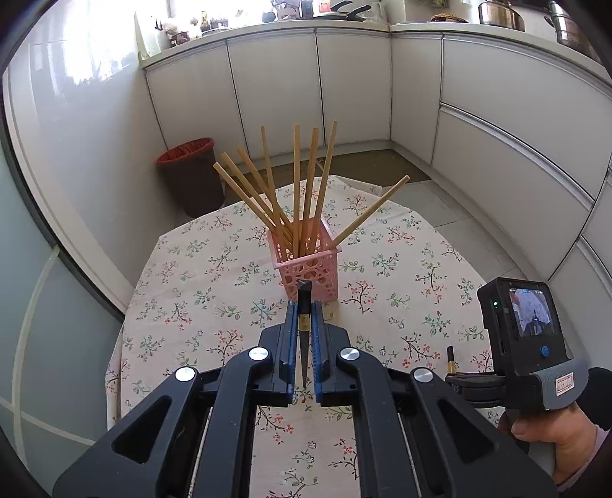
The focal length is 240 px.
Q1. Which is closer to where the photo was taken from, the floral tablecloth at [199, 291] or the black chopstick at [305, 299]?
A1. black chopstick

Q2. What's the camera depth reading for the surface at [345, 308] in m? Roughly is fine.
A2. 0.32

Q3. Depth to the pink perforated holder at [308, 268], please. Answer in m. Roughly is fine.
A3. 0.27

